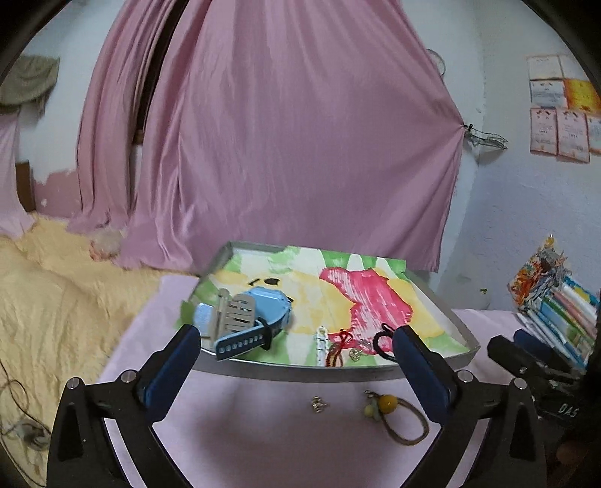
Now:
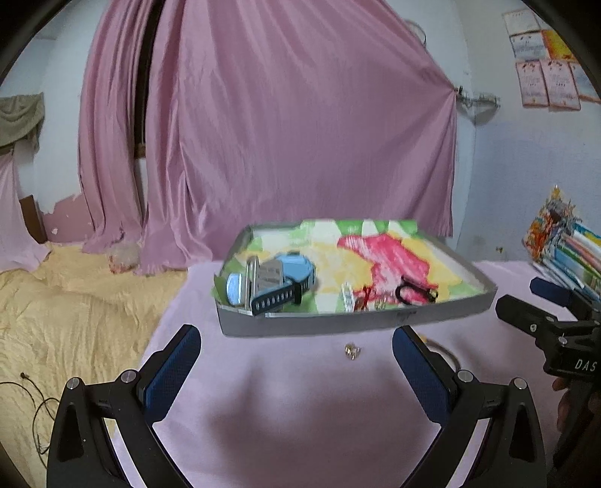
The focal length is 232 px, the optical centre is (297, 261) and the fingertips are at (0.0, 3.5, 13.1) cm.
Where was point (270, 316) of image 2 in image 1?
[235, 360]
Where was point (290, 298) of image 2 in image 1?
[259, 342]
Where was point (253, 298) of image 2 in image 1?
[218, 340]
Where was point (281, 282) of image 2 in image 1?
[251, 323]
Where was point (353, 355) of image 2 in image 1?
[319, 409]
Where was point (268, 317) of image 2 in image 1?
[232, 361]
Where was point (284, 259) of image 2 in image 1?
[259, 293]
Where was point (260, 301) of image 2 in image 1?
[225, 346]
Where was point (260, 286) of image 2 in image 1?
[228, 327]
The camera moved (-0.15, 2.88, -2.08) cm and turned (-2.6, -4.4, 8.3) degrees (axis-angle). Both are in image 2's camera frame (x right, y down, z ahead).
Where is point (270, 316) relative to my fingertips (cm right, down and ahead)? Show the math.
Same point in image 1: (235, 360)
Lens distortion: too large to triangulate
Depth by eye: about 19.6 cm
Right of the camera = (x - centre x) * depth / focal length = (270 - 297) * 19.6 / 232 = -2.3 cm
Down from the camera = (y - centre y) * depth / focal length = (316 - 261) * 19.6 / 232 = 4.6 cm
Offset = (right, down, depth) - fingertips = (-2.3, 4.6, 19.6) - (0.0, 3.5, 13.1) = (-2.3, 1.1, 6.5) cm
Would the fingertips close on that exact spot? no
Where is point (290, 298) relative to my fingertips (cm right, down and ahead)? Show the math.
Same point in image 1: (259, 342)
Lens distortion: too large to triangulate
Depth by eye: about 21.2 cm
Right of the camera = (x - centre x) * depth / focal length = (290 - 297) * 21.2 / 232 = -0.6 cm
Down from the camera = (y - centre y) * depth / focal length = (298 - 261) * 21.2 / 232 = 3.4 cm
Offset = (right, down, depth) - fingertips = (-0.6, 3.4, 21.2) - (0.0, 3.5, 13.1) = (-0.6, -0.1, 8.1) cm
Would the fingertips close on that exact spot? no
